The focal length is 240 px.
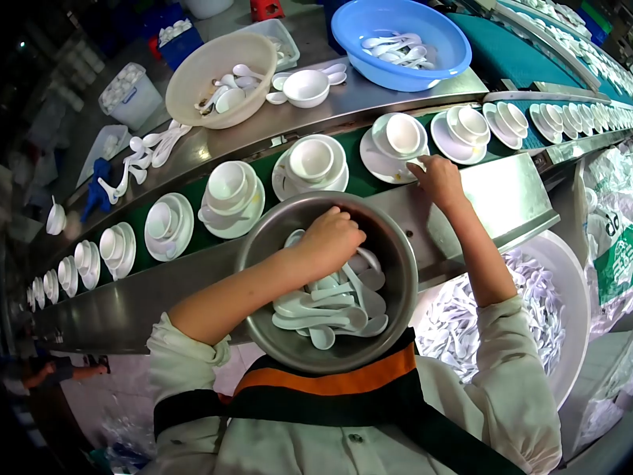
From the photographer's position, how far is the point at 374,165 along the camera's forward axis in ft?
1.518

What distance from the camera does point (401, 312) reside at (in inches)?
11.81

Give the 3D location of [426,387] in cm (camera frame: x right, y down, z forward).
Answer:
(10.6, 15.3, 19.2)

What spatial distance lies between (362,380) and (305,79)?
56.4cm

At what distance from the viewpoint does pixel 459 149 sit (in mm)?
452

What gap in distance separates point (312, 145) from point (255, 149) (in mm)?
152

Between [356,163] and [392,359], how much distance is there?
15.31 inches

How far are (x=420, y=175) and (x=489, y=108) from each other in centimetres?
36.1

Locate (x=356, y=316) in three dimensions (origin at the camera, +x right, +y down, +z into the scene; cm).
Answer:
(5.7, 11.4, 33.7)

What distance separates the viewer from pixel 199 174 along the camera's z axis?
522 millimetres

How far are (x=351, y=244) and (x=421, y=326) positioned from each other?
610 millimetres

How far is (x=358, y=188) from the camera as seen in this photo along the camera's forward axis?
0.488m

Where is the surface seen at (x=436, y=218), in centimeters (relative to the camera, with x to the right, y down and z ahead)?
(21.7, -3.3, 40.5)

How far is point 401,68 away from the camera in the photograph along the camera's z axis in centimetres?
39.2

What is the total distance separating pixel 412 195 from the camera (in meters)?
0.461

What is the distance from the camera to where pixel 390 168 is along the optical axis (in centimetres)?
45.8

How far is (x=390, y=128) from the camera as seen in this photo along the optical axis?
41.0cm
